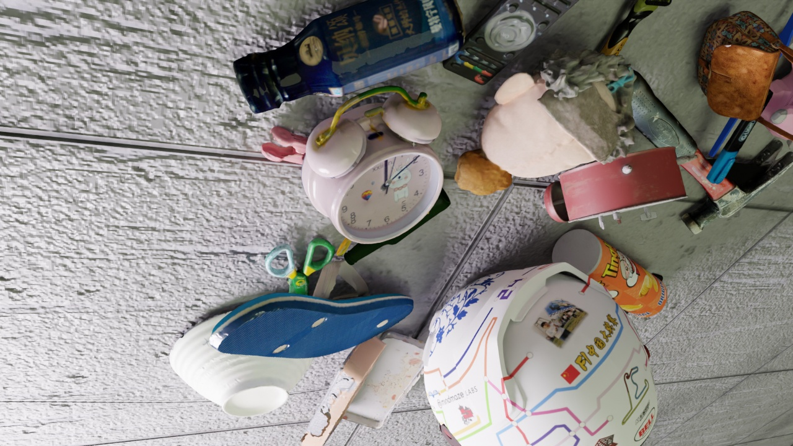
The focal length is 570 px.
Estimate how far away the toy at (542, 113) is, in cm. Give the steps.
Edges: (472, 192), (630, 66)
True size parallel to the image plane ≈ 17.6 cm
Size in the image = √((630 − 472)² + (192 − 66)²) = 202 px
Distance from the camera = focal length × true size / size in the image = 570 × 17.6 / 202 = 49.7 cm
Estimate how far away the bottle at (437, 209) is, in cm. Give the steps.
Edges: (347, 262), (449, 197)
True size parallel to the image plane ≈ 12.2 cm
Size in the image = √((449 − 347)² + (262 − 197)²) = 121 px
Distance from the camera = focal length × true size / size in the image = 570 × 12.2 / 121 = 57.5 cm
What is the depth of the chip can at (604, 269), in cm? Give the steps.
Edges: (558, 239), (664, 306)
True size parallel to the image plane ≈ 16.5 cm
Size in the image = √((664 − 558)² + (306 − 239)²) = 125 px
Distance from the camera = focal length × true size / size in the image = 570 × 16.5 / 125 = 75.2 cm
